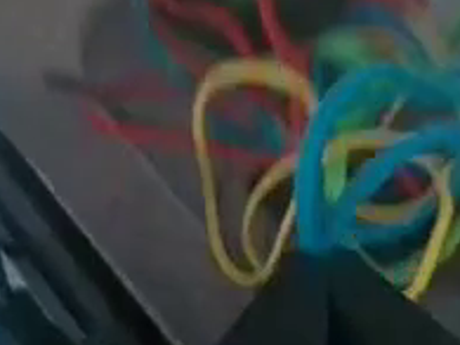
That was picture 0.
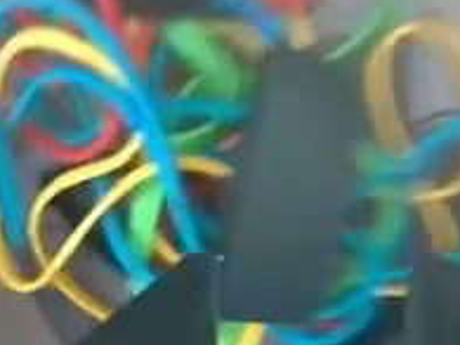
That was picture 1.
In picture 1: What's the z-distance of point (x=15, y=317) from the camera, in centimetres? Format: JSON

{"estimate_cm": 20.0}

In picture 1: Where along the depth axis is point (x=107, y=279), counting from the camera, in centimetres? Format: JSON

{"estimate_cm": 18.3}

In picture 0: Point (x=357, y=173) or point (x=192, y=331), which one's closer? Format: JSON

{"estimate": "point (x=357, y=173)"}

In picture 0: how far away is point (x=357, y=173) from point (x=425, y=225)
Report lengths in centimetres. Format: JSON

{"estimate_cm": 2.3}

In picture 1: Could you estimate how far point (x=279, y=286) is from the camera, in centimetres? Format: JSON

{"estimate_cm": 15.1}

